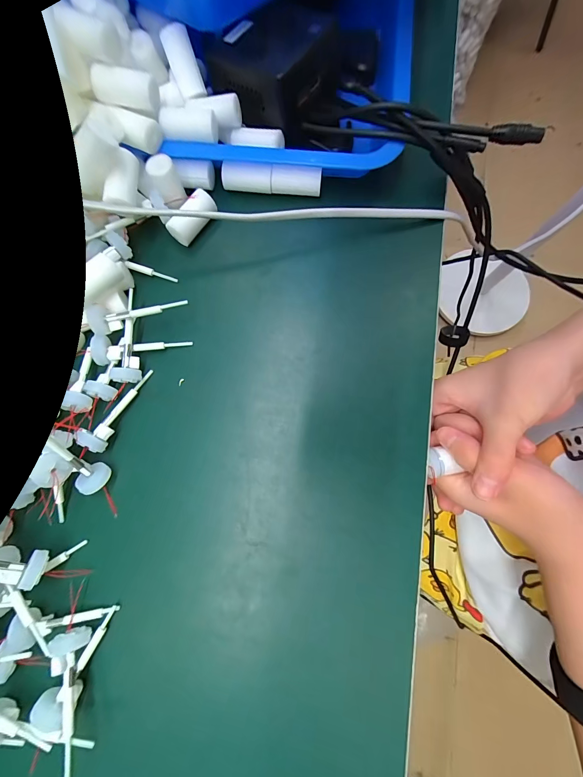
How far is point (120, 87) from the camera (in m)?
0.204
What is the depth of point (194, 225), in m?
0.236
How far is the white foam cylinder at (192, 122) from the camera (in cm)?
23.6
